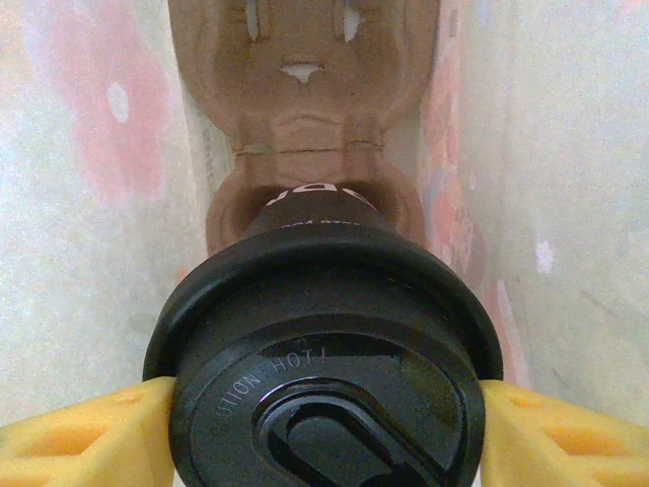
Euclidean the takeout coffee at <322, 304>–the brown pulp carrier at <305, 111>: 0.120 m
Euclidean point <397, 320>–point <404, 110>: 0.126 m
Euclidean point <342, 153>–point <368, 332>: 0.119 m
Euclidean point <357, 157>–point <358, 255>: 0.105 m
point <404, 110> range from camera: 0.175 m
